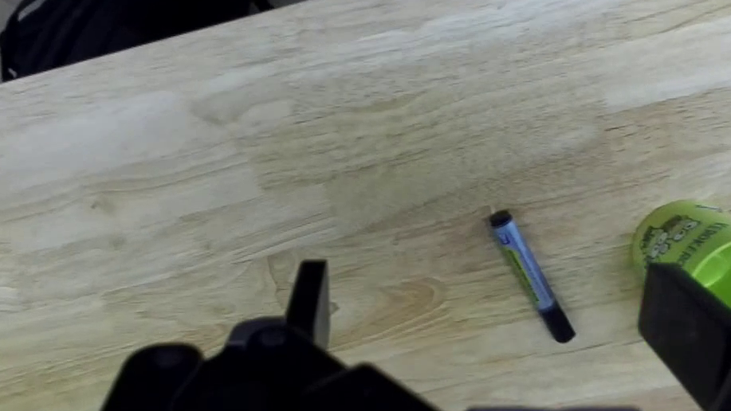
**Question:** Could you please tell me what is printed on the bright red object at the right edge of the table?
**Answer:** The object at the right edge is actually green, and it has a dark cartoon-like design and lettering printed on it.

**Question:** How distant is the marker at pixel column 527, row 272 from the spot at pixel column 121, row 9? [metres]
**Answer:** 0.589

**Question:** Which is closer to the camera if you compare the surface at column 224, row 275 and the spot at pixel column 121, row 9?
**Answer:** surface at column 224, row 275

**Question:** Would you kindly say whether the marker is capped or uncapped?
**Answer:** It's capped

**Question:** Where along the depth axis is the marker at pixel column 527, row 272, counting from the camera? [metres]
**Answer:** 0.474

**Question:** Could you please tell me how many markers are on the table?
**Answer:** Just one

